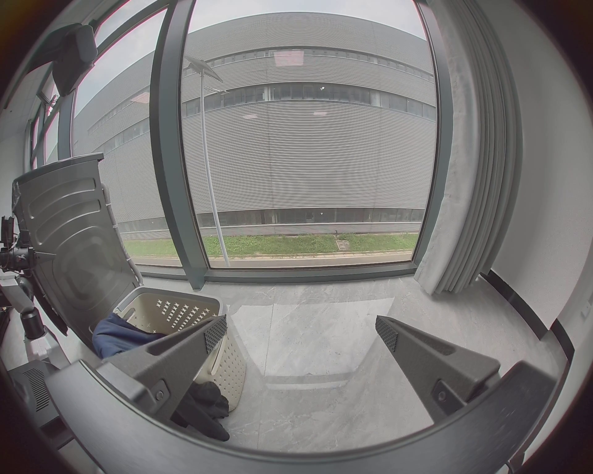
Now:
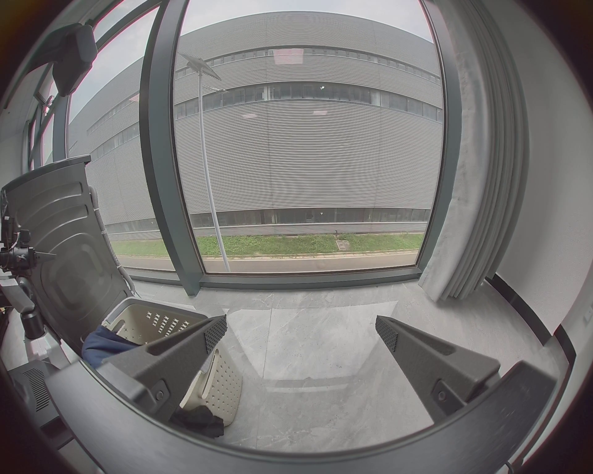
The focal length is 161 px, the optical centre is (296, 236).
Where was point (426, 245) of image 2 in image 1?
[421, 241]
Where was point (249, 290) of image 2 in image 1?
[252, 283]
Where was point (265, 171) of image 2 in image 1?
[268, 170]
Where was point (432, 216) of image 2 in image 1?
[426, 214]
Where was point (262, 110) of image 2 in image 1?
[262, 110]
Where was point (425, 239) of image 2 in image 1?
[420, 236]
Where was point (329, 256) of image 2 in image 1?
[328, 256]
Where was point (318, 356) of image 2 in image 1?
[318, 344]
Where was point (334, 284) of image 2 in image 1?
[333, 278]
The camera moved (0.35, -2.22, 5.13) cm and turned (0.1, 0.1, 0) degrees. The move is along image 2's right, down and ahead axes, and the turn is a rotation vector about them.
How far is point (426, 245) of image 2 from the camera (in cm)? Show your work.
In image 1: (421, 241)
Lens distortion: too large to triangulate
Depth by eye ≈ 85.8 cm
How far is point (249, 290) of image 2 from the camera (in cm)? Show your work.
In image 1: (252, 283)
Lens distortion: small
Corrected for the turn = (252, 283) rotated by (-0.1, -0.1, 0) degrees = (252, 283)
Shift in y = 283 - 290 = -7 px, too small to triangulate
Depth by eye ≈ 89.7 cm
